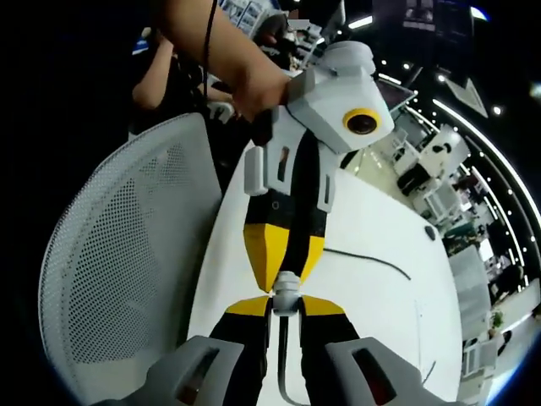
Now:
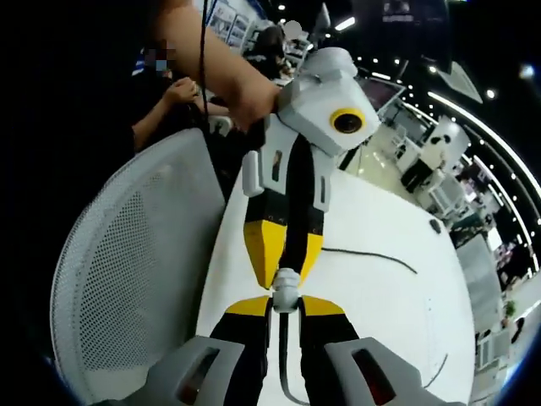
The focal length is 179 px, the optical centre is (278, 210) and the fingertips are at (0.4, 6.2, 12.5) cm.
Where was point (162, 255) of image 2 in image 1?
[156, 247]
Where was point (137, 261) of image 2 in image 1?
[129, 252]
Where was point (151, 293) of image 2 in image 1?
[143, 285]
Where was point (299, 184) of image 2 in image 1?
[304, 184]
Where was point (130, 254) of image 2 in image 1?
[123, 244]
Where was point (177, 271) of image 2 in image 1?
[171, 262]
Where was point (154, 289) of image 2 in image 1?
[146, 281]
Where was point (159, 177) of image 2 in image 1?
[155, 162]
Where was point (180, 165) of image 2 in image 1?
[178, 152]
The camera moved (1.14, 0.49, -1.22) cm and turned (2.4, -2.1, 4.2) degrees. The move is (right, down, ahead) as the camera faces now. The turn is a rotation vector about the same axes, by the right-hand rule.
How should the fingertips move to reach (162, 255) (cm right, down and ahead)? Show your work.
Match in image 1: (156, 247)
Lens distortion: too large to triangulate
Depth ~ 20.4 cm
Right of the camera ~ -16.0 cm
Down from the camera ~ 6.3 cm
Offset = (right, down, depth) - fingertips = (-16.0, 6.3, 20.4) - (0.4, 6.2, 12.5) = (-16.4, 0.1, 7.9) cm
Between the fingers? no
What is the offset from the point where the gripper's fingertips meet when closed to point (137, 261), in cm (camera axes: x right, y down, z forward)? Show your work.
Match in image 1: (129, 252)
Lens distortion: too large to triangulate
Depth ~ 15.9 cm
Right of the camera ~ -17.0 cm
Down from the camera ~ 6.2 cm
Offset = (right, down, depth) - fingertips = (-17.0, 6.2, 15.9) - (0.4, 6.2, 12.5) = (-17.4, 0.0, 3.4) cm
Between the fingers? no
